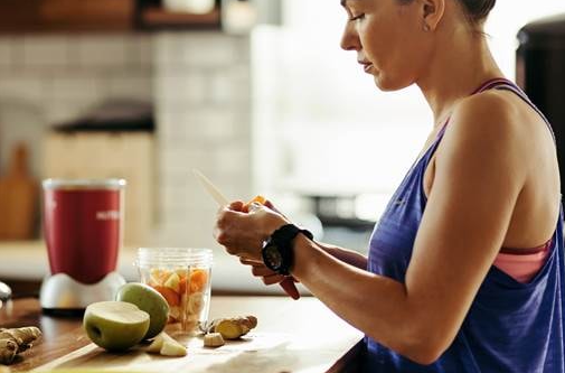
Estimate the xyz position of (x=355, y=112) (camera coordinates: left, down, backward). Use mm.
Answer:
(-272, -276, -4529)

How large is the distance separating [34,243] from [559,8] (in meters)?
2.11

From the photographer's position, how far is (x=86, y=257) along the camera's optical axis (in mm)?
2383

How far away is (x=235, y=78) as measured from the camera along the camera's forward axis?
437 centimetres

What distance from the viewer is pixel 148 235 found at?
445cm

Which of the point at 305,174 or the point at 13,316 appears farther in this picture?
the point at 305,174

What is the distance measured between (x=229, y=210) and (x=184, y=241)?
2553 millimetres

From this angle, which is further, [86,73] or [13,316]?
[86,73]

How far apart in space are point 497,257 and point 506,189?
0.15 meters

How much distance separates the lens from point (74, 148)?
4.57 m

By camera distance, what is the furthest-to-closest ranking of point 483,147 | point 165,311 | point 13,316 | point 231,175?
point 231,175 → point 13,316 → point 165,311 → point 483,147

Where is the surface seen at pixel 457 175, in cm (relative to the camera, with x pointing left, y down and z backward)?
(-24, -2, -165)

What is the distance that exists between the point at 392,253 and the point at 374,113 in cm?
273

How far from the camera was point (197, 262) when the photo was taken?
2152 millimetres

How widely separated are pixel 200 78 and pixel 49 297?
84.1 inches

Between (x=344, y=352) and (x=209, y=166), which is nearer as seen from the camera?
(x=344, y=352)

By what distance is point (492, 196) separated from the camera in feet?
5.40

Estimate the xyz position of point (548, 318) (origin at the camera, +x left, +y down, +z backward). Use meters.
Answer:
(-0.41, 0.20, -1.88)

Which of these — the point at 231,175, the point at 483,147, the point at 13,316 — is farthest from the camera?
the point at 231,175

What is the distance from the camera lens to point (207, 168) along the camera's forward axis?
441cm

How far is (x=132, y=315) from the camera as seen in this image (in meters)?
1.89

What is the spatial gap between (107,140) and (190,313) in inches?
99.1

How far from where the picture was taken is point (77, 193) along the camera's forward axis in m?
2.39
